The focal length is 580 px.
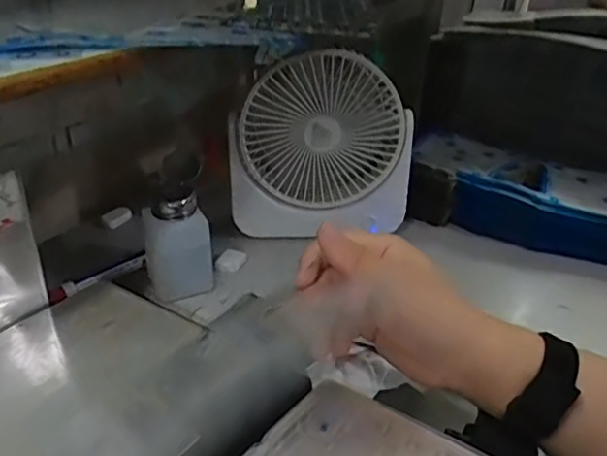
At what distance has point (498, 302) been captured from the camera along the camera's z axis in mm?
574

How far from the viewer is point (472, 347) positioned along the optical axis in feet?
1.14

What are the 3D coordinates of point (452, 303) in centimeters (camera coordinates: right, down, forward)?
(8.9, 4.5, 34.5)

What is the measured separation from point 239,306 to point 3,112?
0.986 ft

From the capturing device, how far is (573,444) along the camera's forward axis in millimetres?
344

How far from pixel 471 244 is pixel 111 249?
15.46 inches

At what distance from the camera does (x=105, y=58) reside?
323 millimetres

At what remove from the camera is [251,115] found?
0.58 meters

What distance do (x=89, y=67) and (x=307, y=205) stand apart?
33.2cm

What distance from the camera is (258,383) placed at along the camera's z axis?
43.5 cm

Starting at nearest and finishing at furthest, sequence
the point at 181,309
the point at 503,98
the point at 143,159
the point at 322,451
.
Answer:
the point at 322,451, the point at 181,309, the point at 143,159, the point at 503,98

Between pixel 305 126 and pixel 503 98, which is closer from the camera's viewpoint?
pixel 305 126

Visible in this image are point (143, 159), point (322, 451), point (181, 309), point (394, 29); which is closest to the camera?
point (322, 451)

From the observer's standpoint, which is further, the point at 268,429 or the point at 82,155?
the point at 82,155

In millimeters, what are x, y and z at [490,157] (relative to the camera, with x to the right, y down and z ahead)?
(231, -87, 712)

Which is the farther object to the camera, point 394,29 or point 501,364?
point 394,29

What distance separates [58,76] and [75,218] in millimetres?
435

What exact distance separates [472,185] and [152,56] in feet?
1.41

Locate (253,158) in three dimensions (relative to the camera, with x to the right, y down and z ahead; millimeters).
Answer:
(-53, -74, 615)

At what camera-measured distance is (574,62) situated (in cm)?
71.4

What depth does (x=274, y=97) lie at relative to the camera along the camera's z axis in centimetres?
56.5

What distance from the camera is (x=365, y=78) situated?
56.9cm

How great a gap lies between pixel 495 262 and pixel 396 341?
0.965 feet
